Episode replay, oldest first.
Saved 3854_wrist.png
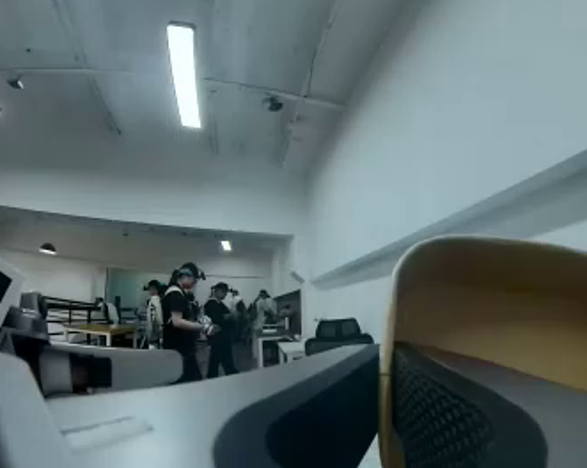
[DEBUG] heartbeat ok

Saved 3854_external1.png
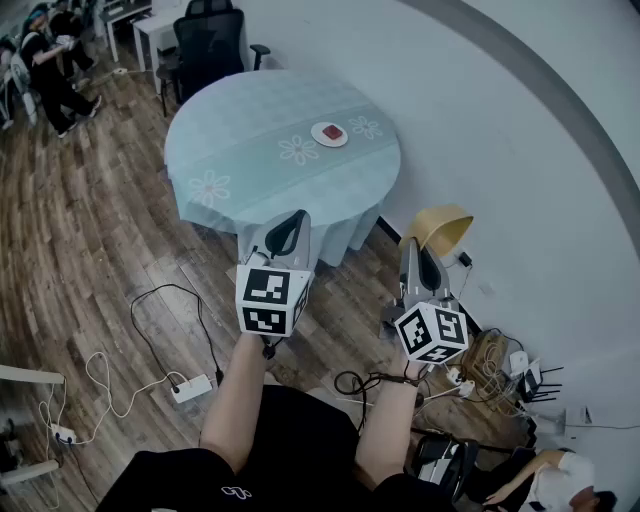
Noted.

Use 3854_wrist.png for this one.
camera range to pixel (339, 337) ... 7ft
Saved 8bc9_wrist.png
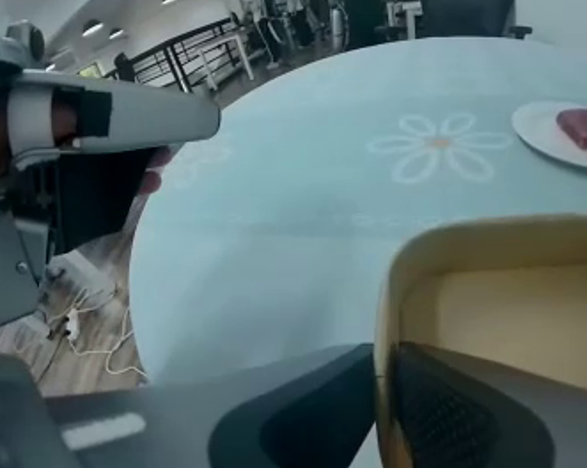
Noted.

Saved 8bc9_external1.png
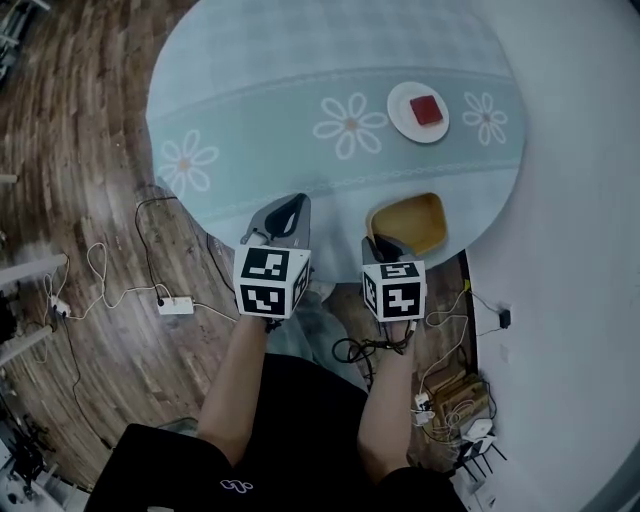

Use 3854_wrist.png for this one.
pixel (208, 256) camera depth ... 22ft
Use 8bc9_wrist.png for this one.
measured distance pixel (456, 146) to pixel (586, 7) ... 3ft
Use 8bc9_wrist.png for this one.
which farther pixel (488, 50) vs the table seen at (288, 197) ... pixel (488, 50)
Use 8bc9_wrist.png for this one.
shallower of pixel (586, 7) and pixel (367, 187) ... pixel (367, 187)
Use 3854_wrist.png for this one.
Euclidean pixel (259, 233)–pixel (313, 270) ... 3ft
